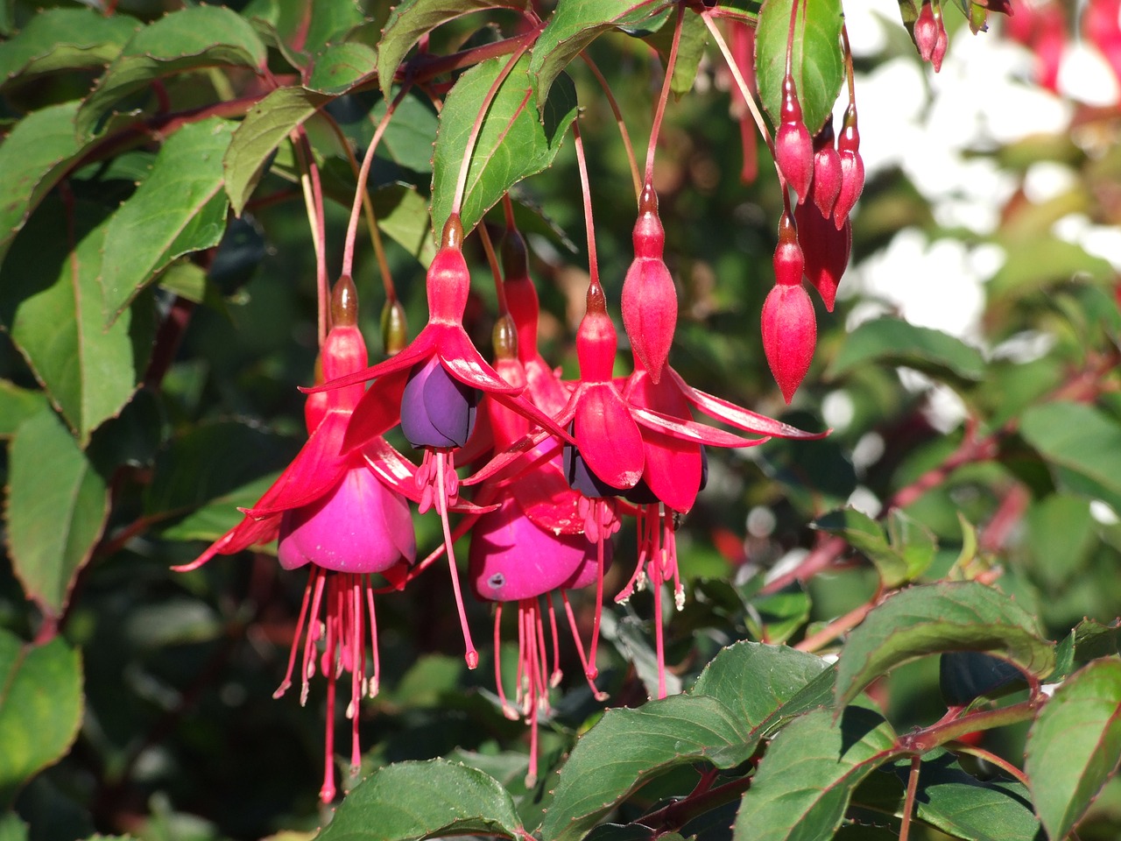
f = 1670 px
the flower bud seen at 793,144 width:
0.5 centimetres.
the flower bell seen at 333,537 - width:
3.6 centimetres.
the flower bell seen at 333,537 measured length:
7.8 centimetres.
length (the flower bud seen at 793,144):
1.8 centimetres.
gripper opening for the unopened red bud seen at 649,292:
0.8 centimetres.
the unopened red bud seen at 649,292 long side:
2.8 centimetres.
